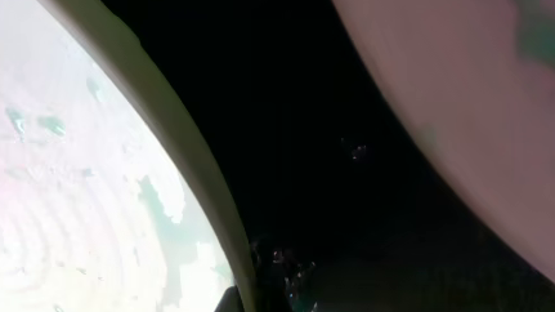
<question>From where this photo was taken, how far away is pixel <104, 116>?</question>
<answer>8.0 cm</answer>
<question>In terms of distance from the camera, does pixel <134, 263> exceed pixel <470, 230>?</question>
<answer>yes</answer>
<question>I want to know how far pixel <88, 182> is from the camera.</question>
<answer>9.1 cm</answer>
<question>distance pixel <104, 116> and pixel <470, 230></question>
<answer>7.4 cm</answer>
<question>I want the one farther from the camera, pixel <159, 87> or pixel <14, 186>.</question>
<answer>pixel <14, 186></answer>
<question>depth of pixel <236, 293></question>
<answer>8.5 cm</answer>
